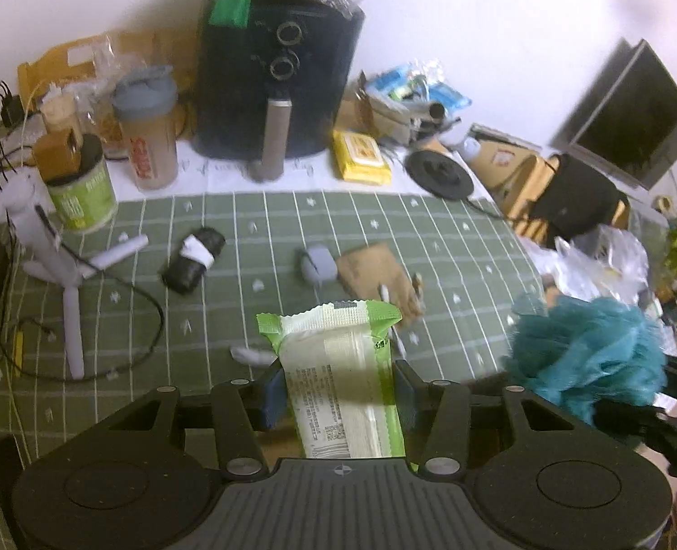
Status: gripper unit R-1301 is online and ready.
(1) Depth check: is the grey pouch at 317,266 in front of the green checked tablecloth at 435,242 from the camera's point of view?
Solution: Yes.
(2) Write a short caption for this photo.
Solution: Gripper holding a packet above a cluttered table
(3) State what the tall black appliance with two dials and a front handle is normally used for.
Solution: Air frying food
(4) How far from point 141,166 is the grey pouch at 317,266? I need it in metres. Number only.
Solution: 0.300
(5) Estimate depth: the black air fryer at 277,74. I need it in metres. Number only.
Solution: 0.402
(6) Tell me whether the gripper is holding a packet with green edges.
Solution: Yes, a packet with green edges is held between the gripper's fingers.
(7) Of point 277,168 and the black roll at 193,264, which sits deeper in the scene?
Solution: point 277,168
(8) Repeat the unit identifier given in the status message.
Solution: R-1301
